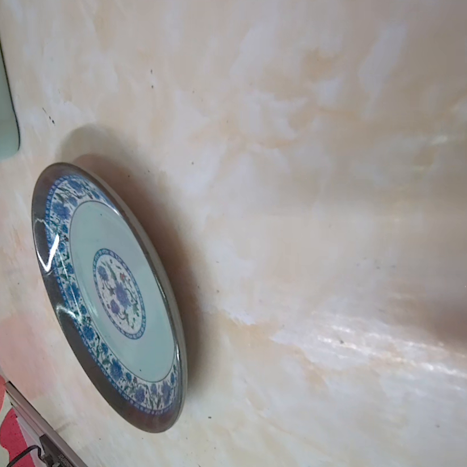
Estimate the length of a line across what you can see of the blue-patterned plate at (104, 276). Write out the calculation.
Actual span ≈ 14.5 cm
Opposite edges: (56, 163), (165, 428)
Span in the image = √((165 − 56)² + (428 − 163)²) = 287 px
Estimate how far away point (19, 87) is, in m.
0.24
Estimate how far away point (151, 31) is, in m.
0.14
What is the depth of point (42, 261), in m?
0.27
